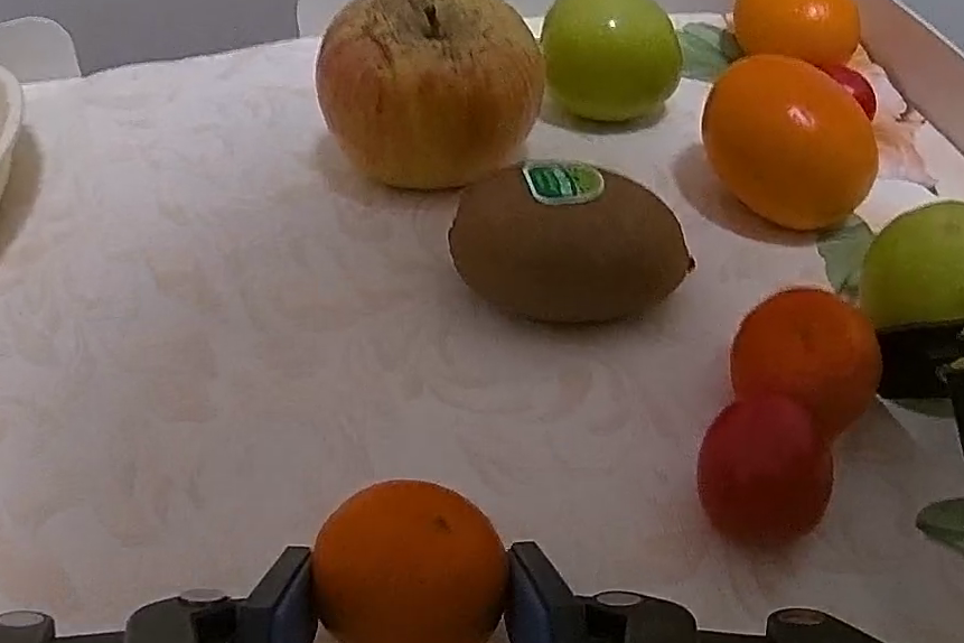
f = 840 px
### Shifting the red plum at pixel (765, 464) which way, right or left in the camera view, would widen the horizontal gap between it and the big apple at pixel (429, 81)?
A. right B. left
A

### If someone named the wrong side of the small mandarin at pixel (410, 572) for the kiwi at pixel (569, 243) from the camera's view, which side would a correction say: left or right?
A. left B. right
B

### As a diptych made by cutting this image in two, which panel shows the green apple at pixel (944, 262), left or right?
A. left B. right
B

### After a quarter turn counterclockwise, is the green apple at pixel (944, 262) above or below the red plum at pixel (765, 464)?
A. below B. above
B

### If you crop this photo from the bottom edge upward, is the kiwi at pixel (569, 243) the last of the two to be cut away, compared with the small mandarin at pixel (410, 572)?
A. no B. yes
B

